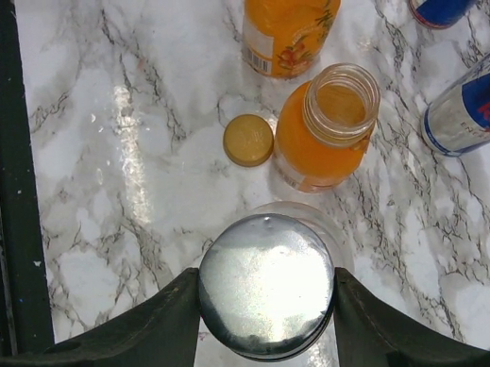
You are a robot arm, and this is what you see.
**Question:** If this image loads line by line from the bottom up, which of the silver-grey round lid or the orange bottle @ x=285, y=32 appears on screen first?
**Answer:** the silver-grey round lid

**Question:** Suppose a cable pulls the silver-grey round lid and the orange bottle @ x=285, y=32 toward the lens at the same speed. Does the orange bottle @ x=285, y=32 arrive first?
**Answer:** no

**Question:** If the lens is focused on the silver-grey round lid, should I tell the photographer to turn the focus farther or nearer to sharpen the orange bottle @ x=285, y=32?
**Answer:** farther

